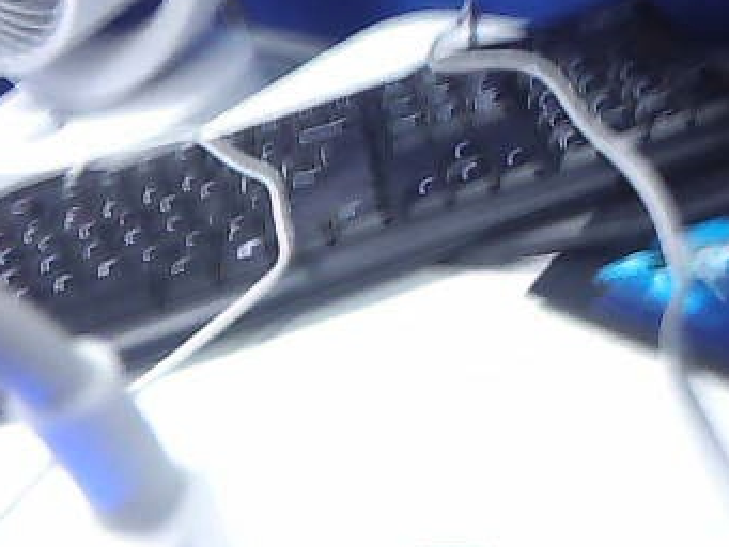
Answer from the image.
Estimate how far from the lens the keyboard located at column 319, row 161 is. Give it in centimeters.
approx. 42.7cm

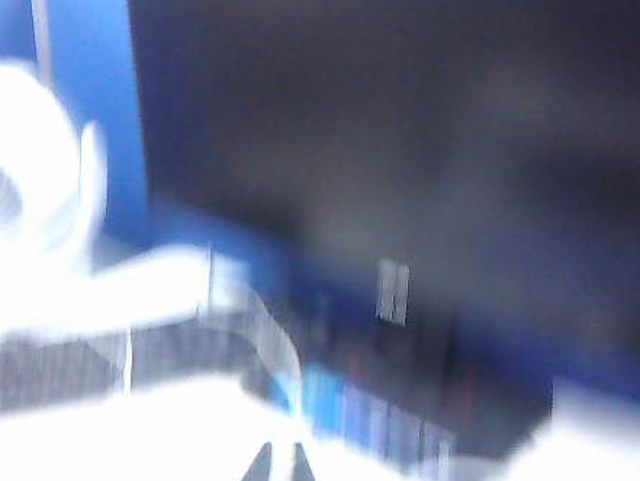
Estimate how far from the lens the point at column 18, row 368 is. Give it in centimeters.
approx. 65.8cm

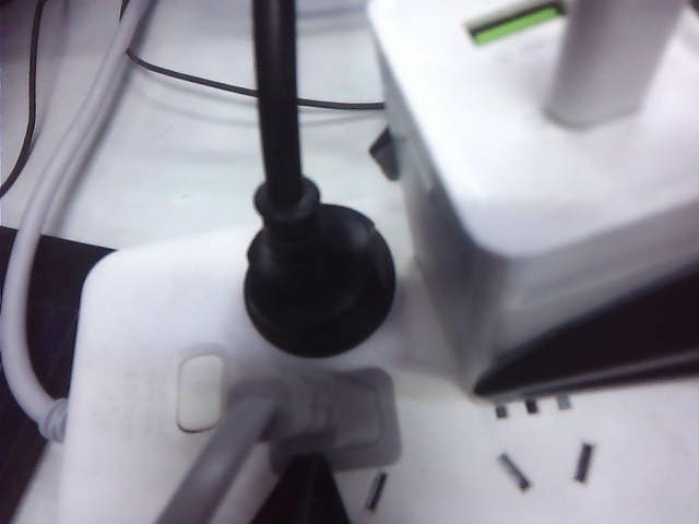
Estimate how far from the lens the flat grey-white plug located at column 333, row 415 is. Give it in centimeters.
approx. 10.2cm

